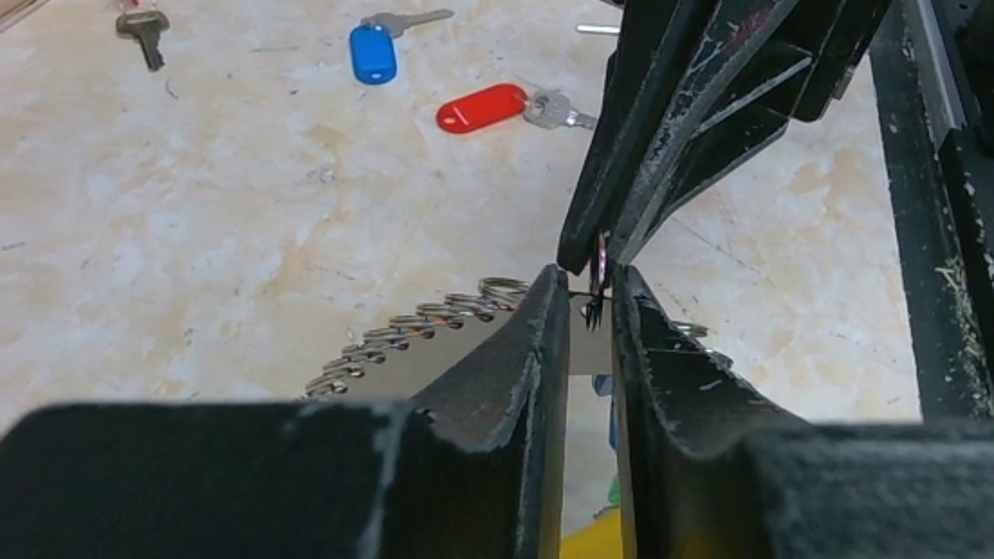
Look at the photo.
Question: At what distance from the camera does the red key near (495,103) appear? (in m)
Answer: 0.359

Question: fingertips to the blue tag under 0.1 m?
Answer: no

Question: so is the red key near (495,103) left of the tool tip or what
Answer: yes

